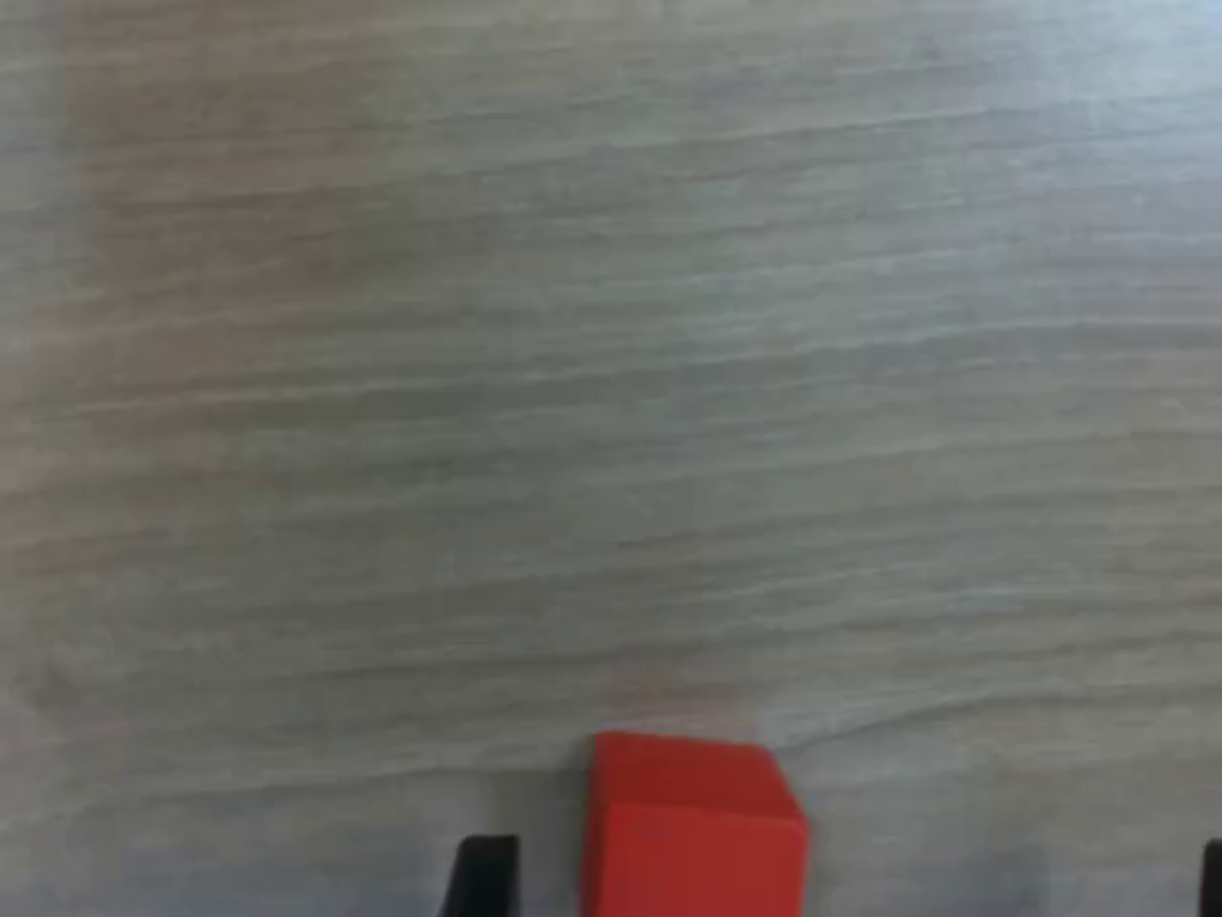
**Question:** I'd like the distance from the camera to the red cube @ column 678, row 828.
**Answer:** I'd estimate 5.7 inches.

